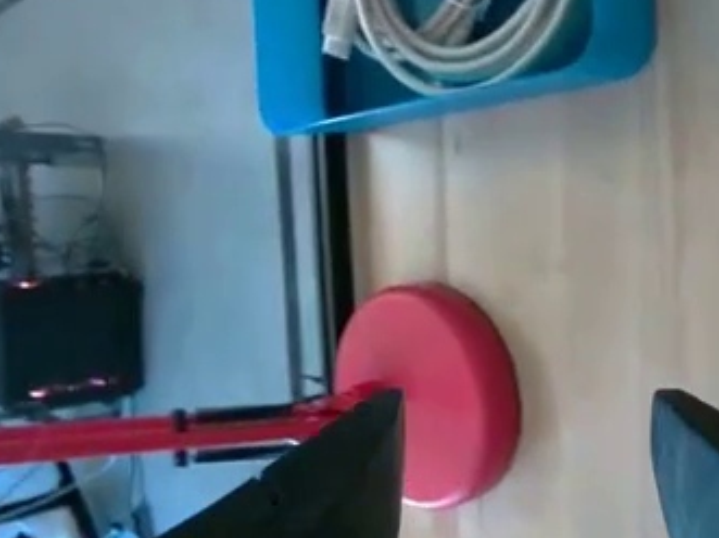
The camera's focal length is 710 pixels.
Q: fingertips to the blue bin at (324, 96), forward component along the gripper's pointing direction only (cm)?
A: 41.6 centimetres
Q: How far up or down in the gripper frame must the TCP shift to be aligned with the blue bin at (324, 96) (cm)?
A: up: 3.0 centimetres
